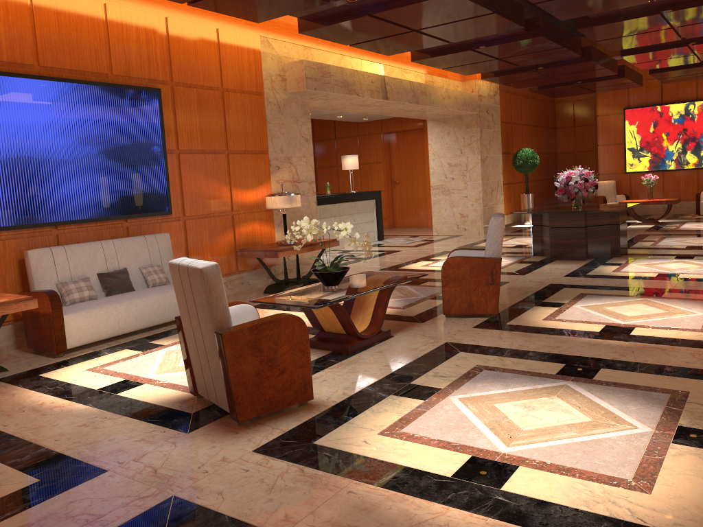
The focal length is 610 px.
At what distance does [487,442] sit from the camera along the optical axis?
122 inches

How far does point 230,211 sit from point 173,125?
1355 mm

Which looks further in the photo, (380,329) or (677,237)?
(677,237)

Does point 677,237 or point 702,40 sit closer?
point 702,40

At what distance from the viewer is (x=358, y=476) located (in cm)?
283

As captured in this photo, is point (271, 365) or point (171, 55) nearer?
point (271, 365)

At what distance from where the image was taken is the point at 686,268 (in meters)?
7.74

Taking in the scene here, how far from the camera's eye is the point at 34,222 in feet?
19.1

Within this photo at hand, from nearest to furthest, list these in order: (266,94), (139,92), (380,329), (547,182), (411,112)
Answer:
(380,329) → (139,92) → (266,94) → (411,112) → (547,182)

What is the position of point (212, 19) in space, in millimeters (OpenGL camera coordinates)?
(-1770, 2797, -7744)

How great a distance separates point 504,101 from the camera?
15.9 m

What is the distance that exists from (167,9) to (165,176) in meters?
1.98

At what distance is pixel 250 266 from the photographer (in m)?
8.26

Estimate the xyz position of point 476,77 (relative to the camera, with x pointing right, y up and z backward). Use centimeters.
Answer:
(281, 361, -1363)

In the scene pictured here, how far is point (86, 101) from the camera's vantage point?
246 inches

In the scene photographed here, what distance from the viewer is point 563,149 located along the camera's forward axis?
19445mm

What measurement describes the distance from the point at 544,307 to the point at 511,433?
311cm

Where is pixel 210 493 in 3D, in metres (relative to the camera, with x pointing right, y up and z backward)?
(-0.64, -1.16, -2.77)

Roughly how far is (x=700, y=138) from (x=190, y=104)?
43.9 feet

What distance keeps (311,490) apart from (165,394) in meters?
1.82

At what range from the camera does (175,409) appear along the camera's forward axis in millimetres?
3874

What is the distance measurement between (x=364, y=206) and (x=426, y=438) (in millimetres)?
10406

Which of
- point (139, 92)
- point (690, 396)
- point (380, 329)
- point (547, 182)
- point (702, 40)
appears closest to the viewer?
point (690, 396)
